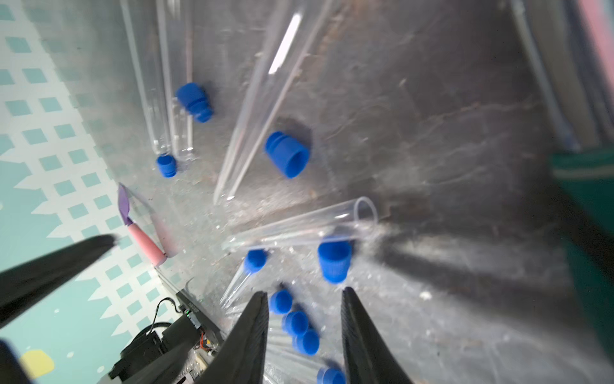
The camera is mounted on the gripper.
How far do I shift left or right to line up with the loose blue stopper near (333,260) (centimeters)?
1.4 centimeters right

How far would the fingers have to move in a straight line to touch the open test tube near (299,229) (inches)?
1.8 inches

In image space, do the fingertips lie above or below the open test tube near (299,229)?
below

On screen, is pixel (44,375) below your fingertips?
yes

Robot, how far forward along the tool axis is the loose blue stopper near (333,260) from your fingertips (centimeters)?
1.4 centimeters

